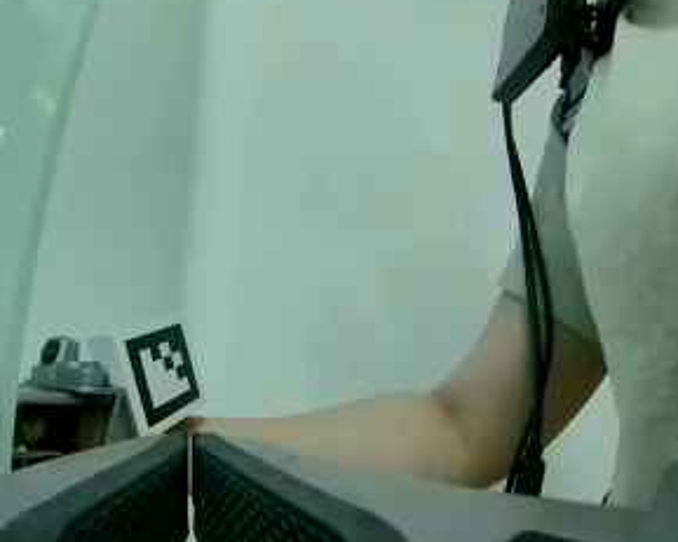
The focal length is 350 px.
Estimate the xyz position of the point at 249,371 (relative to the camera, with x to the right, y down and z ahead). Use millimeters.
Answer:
(-104, 127, 426)

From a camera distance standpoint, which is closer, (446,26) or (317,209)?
(317,209)

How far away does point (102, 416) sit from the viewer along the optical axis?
5.76 inches

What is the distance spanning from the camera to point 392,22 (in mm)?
634

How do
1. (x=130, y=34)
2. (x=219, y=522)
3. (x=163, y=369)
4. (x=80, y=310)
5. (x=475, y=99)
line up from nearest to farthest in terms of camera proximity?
(x=219, y=522) → (x=163, y=369) → (x=80, y=310) → (x=130, y=34) → (x=475, y=99)

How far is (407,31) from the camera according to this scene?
0.635 meters

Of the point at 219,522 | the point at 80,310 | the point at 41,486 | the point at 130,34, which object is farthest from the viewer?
the point at 130,34

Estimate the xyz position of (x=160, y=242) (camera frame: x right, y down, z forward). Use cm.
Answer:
(-22.5, -3.7, 41.6)

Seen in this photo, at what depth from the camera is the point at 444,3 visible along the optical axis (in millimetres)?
697

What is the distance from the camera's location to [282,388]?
0.436 metres

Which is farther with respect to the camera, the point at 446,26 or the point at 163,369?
the point at 446,26

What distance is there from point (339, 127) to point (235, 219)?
0.218 metres

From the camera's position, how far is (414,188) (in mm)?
546

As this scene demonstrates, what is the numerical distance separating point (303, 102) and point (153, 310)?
1.277 feet

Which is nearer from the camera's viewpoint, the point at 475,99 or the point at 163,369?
the point at 163,369

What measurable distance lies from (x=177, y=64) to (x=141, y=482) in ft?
1.997

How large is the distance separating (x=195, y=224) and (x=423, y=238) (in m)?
0.318

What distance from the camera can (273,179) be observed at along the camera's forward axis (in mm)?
488

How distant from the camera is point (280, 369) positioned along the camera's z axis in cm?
43.9

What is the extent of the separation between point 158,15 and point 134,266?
0.487 meters

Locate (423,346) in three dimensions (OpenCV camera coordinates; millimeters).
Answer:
(114, 98, 498)

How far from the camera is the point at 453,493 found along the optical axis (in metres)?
0.078

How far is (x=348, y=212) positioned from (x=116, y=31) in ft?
1.705
